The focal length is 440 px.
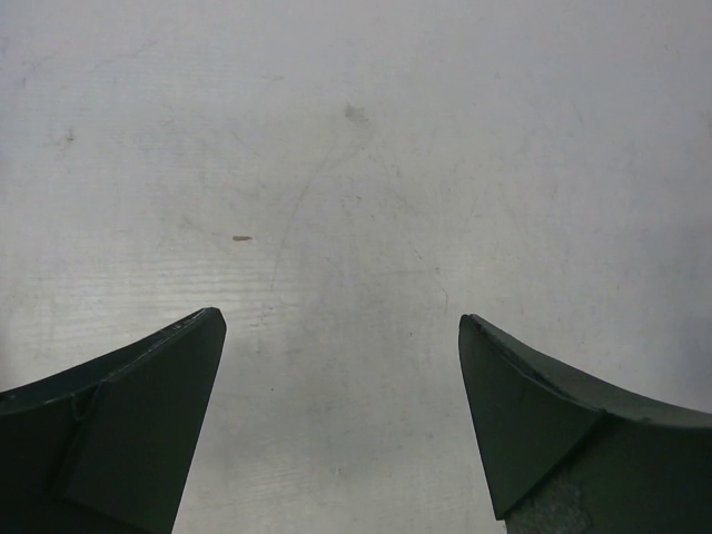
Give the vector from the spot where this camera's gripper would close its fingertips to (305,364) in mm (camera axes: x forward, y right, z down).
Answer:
(149, -28, 46)

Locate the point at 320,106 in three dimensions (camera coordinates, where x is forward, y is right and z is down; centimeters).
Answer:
(32.8, -2.5, -12.4)

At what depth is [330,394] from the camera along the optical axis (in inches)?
11.82

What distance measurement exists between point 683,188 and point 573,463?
1.538 ft

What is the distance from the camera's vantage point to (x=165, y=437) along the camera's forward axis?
0.351ft

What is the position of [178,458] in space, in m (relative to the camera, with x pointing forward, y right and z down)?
(0.115, -0.046, 0.049)

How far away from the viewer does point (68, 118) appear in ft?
0.909

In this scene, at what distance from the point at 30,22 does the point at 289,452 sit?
324 mm

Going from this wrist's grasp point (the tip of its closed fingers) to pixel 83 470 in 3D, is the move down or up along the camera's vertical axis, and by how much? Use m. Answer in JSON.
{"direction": "down", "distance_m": 0.017}

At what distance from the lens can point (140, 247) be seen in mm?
279

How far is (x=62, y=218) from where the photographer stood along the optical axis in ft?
0.880

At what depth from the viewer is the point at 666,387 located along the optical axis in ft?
1.260

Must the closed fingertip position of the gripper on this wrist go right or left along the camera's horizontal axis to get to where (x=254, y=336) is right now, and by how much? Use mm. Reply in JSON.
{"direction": "left", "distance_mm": 61}

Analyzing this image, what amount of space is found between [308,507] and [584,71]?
0.441 meters

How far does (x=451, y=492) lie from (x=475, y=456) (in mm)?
31

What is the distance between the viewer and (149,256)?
0.280m

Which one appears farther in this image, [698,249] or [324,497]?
[698,249]

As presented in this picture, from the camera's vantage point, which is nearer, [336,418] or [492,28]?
[336,418]

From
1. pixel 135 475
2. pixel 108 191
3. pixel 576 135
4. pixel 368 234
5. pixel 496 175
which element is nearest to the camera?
pixel 135 475

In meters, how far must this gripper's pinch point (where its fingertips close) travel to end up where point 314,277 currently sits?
0.161

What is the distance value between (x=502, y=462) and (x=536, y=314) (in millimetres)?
276

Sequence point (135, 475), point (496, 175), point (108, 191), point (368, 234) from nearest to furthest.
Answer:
point (135, 475)
point (108, 191)
point (368, 234)
point (496, 175)

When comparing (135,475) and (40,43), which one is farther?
(40,43)

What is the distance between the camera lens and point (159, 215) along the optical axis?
0.285 meters

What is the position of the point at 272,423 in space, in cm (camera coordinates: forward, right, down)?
(28.7, -5.4, 9.9)

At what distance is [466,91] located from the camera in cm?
36.7

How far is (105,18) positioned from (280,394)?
27.9cm
